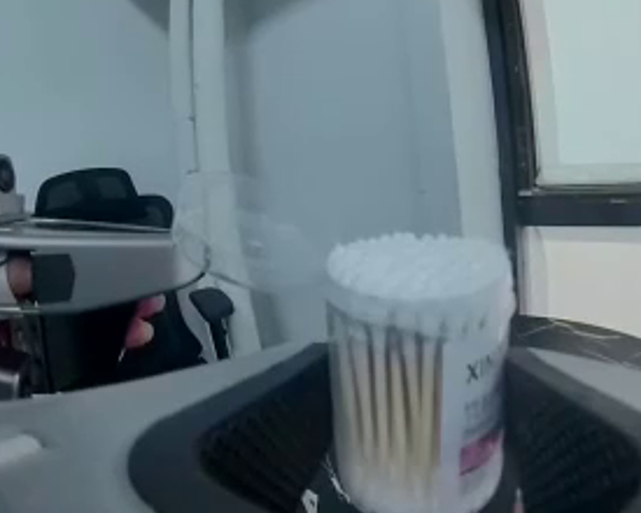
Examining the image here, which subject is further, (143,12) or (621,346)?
(143,12)

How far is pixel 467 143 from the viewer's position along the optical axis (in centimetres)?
67.0

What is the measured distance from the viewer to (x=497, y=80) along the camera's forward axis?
73.5 centimetres

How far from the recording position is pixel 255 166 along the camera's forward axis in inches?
46.34

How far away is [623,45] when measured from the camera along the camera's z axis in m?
0.549

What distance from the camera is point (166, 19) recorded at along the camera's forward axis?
1178 mm

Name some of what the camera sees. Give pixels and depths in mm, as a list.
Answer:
- upright cotton swab container [418, 364]: 88 mm

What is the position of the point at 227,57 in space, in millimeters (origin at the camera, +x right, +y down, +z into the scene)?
(-356, -666, 1122)

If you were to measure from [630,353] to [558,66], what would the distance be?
734 millimetres

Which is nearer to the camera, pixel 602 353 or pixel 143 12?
pixel 602 353

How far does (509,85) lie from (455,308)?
0.899m

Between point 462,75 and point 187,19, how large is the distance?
836mm

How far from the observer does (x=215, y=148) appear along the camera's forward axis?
96.8 cm

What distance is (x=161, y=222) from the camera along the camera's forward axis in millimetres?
1220

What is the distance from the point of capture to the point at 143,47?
116.7cm

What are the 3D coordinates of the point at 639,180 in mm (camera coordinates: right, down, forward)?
(784, -151, 634)

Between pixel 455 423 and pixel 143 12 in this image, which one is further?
pixel 143 12

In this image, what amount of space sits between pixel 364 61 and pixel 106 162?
3.225ft
